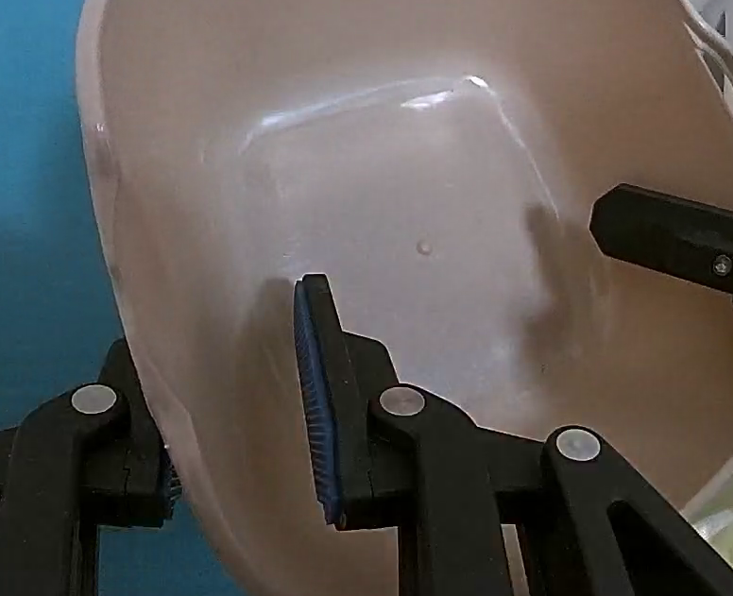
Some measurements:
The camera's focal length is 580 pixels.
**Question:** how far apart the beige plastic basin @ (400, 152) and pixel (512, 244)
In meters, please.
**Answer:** About 0.048 m

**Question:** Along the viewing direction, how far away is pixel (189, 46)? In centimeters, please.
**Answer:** About 12.4 cm

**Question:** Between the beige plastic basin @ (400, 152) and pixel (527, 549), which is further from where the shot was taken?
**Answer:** The beige plastic basin @ (400, 152)

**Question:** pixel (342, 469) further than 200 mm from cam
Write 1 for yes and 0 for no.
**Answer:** 0

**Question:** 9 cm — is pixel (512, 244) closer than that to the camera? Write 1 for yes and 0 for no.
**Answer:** 0

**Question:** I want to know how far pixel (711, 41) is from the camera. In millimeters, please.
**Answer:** About 141 mm

